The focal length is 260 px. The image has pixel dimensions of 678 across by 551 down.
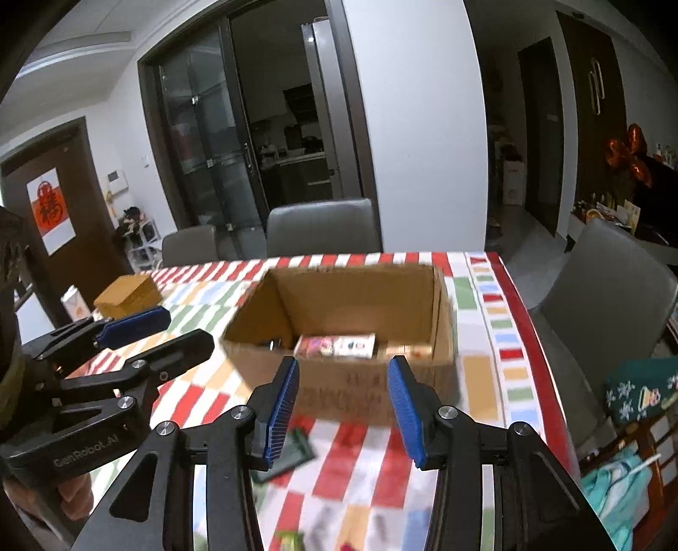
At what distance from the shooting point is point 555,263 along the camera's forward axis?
1.650m

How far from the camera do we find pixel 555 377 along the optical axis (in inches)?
18.51

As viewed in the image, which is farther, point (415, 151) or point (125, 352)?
point (415, 151)

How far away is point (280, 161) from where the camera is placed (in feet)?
10.793

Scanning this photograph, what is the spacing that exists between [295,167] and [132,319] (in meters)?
3.526

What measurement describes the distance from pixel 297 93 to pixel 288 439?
3.695 metres

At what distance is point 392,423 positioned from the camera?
0.876 feet

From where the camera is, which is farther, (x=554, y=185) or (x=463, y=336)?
(x=554, y=185)

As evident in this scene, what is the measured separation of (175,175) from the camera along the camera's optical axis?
1.659 m

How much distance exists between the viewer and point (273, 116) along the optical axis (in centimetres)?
314.0

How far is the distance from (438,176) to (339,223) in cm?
72.5

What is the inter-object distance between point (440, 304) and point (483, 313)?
0.192 m

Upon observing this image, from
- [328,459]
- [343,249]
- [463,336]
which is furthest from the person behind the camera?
[343,249]

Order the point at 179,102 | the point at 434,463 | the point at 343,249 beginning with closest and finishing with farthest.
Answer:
the point at 434,463, the point at 343,249, the point at 179,102

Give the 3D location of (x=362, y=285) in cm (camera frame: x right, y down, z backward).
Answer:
(3.0, 1.3, -33.9)

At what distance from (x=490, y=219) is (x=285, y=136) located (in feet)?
9.721

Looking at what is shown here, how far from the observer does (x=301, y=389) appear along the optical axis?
0.255m

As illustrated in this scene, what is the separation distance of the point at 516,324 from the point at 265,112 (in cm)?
382.6

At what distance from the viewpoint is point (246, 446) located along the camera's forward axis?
6.4 cm

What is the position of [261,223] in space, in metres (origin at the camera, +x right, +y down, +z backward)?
(-0.524, -0.359, -1.707)

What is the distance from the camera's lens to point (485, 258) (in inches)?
22.19

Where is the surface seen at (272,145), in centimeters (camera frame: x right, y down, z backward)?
(-98.0, -194.3, -349.2)

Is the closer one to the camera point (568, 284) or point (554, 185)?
point (568, 284)
